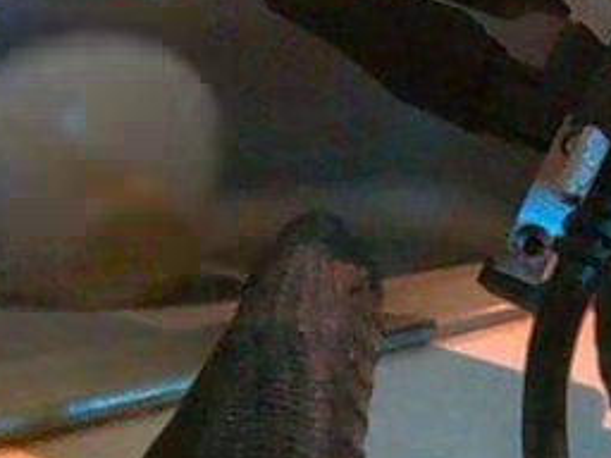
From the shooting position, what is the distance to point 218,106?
1.929 feet

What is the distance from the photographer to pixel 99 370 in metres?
0.204

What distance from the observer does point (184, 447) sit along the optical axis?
0.070 metres

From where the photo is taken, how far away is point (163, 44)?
22.16 inches

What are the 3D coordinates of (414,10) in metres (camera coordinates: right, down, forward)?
(0.023, -0.045, 0.197)

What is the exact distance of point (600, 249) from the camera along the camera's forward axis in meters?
0.119

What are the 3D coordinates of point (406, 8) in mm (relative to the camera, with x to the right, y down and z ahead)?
(21, -45, 198)

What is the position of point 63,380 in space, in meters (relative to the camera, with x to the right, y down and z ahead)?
(-0.048, 0.031, 0.201)

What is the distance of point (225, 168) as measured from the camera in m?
0.604

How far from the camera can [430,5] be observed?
196 millimetres

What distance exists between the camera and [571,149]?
0.117 meters

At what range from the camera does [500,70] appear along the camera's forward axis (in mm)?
191

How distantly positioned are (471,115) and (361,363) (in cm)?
12.3
